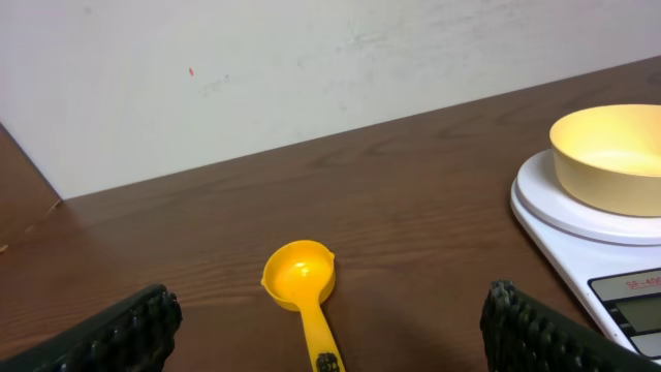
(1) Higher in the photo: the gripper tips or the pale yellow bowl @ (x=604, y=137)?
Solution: In the photo, the pale yellow bowl @ (x=604, y=137) appears higher than the gripper tips.
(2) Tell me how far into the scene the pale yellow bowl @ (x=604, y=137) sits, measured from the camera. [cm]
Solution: Looking through the camera, the pale yellow bowl is about 30.6 cm away.
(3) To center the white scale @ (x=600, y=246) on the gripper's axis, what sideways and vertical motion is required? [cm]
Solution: The in-plane displacement from the gripper axis to the white scale @ (x=600, y=246) amounts to 20.3 cm to the right and 7.9 cm down.
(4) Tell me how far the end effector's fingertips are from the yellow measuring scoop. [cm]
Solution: The distance from the fingertips to the yellow measuring scoop is 23.5 cm.
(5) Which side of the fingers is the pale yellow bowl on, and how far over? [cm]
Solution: Measured left/right from the fingertips, the pale yellow bowl sits 25.0 cm to the right.
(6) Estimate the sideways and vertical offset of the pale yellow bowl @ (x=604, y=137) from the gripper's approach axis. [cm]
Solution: In the gripper's own frame, pointing the fingers straight at the pale yellow bowl @ (x=604, y=137) calls for a shift of 25.0 cm to the right and 2.3 cm down.
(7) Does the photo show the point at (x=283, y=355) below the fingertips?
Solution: Yes.
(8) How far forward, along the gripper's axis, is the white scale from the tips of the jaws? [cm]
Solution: Moving straight along its axis, the tool tip reaches the level of the white scale after 13.6 cm.
